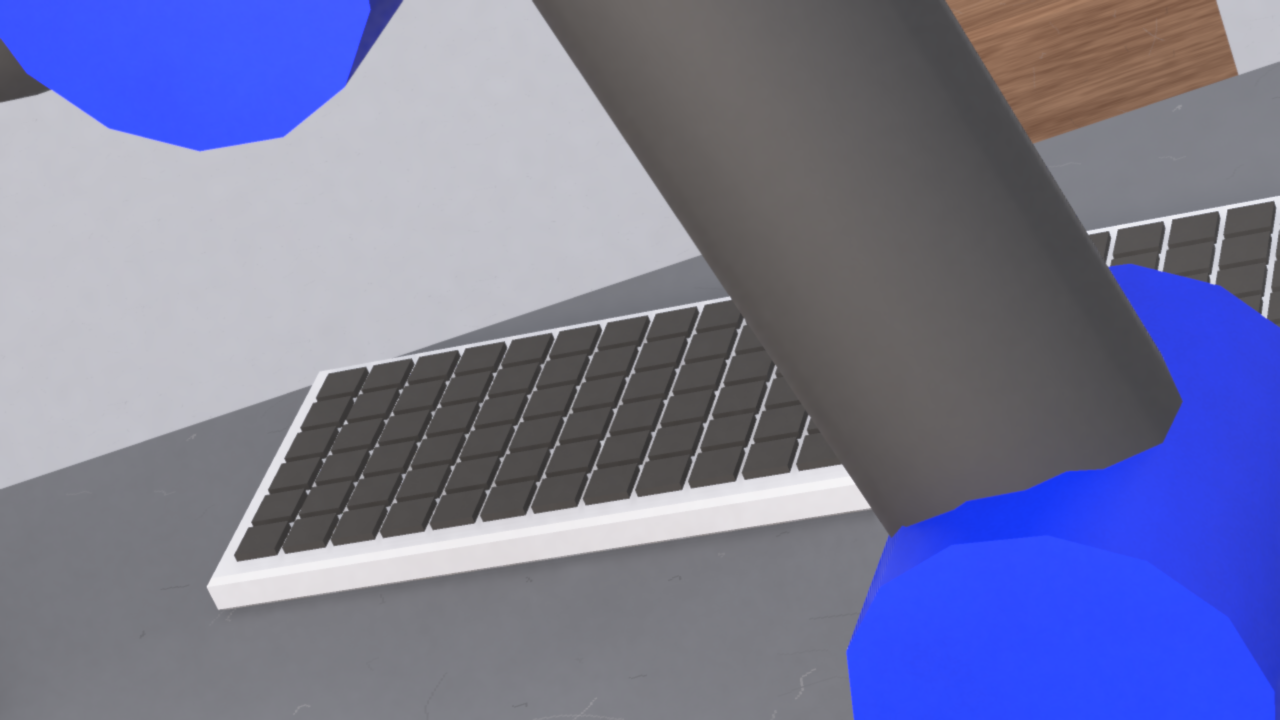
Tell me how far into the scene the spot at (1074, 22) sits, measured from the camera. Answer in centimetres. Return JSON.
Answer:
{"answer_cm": 188.5}
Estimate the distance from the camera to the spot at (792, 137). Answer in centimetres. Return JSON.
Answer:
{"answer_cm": 62.1}
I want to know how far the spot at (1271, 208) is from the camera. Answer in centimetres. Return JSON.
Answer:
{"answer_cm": 113.2}
